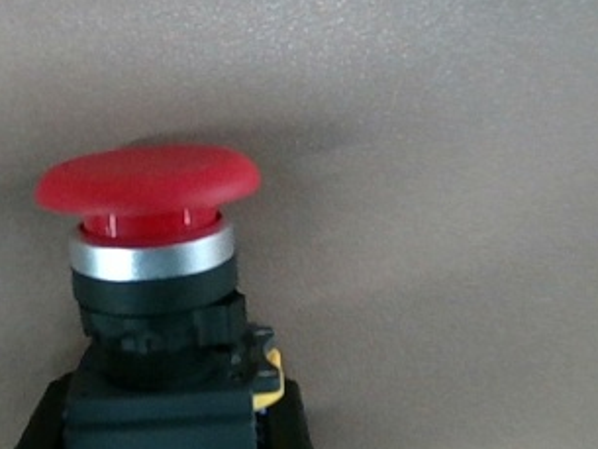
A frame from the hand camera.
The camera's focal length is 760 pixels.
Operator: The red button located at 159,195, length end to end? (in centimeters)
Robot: I make the red button located at 159,195 about 3.7 centimeters.
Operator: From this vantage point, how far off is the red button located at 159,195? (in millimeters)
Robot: Roughly 127 millimeters.
